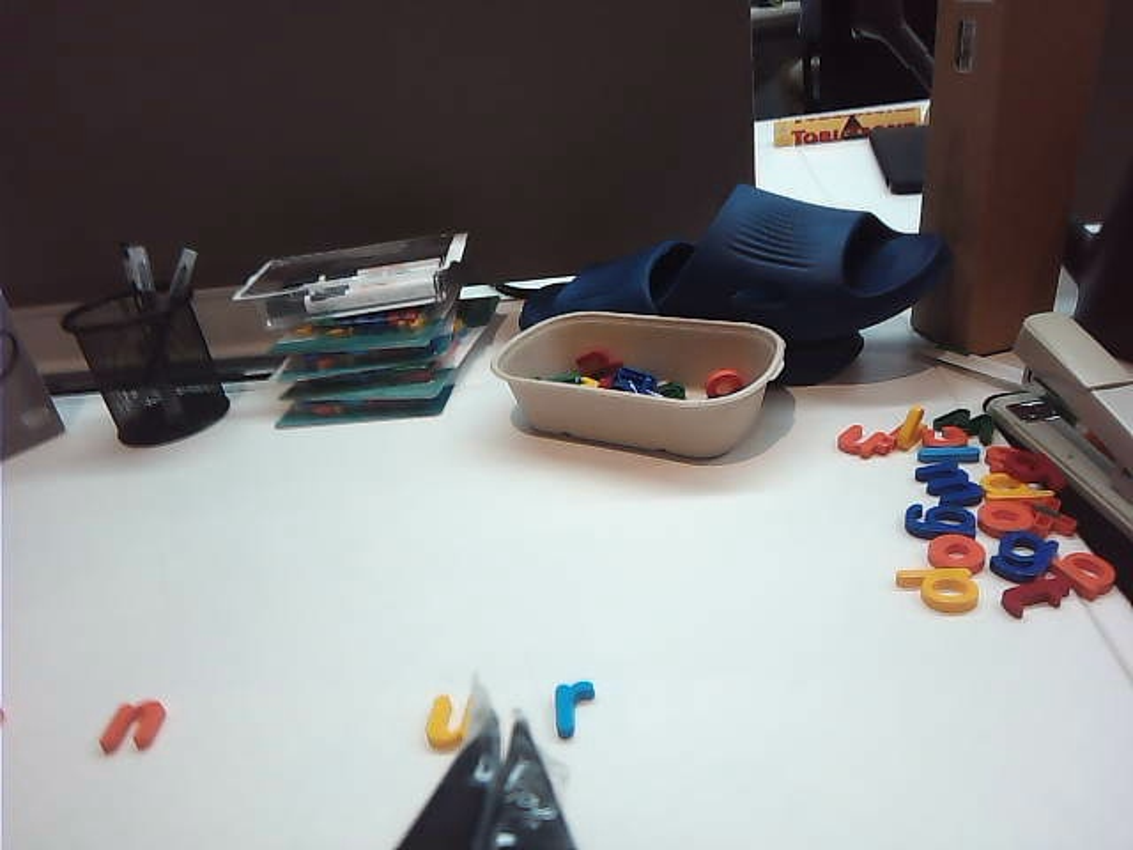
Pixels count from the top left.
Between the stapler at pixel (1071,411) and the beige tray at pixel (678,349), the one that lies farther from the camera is the beige tray.
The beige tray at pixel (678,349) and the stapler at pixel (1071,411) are 23.9 cm apart.
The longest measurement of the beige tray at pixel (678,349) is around 17.5 cm.
